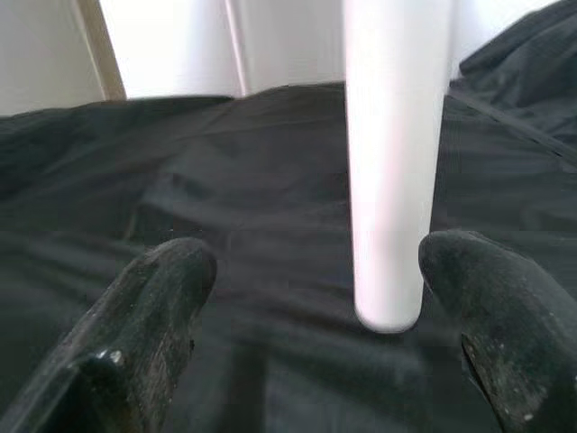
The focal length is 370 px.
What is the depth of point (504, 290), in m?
0.068
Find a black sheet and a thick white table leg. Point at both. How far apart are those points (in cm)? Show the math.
Black sheet: pixel (271, 342), depth ≈ 16.5 cm
Thick white table leg: pixel (398, 40), depth ≈ 9.8 cm
Offset across the image ≈ 11.2 cm
Depth offset = 16.5 - 9.8 = 6.7 cm
Total distance = sqrt(offset across the image^2 + depth offset^2) = sqrt(11.2^2 + 6.7^2) = 13.1 cm
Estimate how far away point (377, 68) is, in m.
0.104
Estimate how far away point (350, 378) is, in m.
0.148
